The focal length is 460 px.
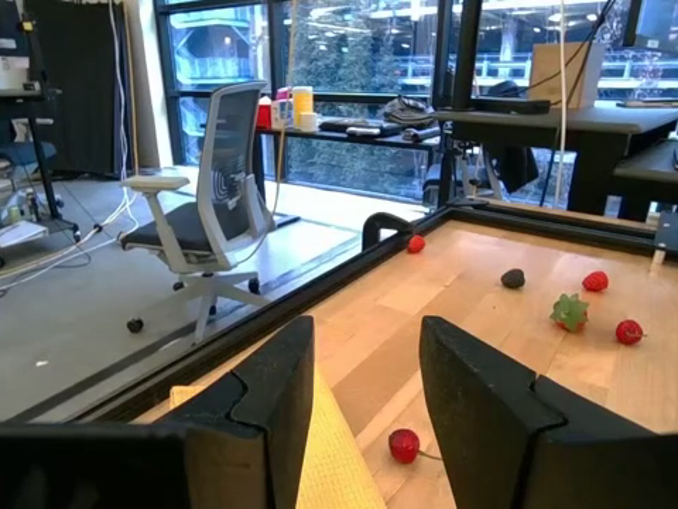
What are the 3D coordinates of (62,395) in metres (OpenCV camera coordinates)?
(-1.014, 0.516, 1.628)

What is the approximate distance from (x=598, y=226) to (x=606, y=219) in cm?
6.7

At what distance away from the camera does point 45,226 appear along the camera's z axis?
305.8 cm

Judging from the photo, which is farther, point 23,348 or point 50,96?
point 50,96

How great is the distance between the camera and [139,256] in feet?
9.331

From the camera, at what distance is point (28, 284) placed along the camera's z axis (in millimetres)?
2462

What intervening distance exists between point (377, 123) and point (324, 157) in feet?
5.516

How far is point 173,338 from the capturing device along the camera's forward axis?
1993mm

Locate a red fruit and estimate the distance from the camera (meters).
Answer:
(403, 446), 0.312 meters

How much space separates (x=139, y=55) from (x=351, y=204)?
2378mm

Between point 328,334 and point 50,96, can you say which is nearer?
point 328,334

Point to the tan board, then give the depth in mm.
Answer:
(336, 453), 300 mm

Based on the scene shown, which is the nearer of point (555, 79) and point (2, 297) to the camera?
point (555, 79)

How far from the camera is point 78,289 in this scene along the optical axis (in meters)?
2.435

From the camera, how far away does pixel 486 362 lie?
0.080m

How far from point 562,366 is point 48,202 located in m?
3.609

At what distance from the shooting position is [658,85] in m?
2.810

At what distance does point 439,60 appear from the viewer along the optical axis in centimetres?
348.8

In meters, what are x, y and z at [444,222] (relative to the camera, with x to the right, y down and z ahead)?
(0.184, -0.056, 0.807)
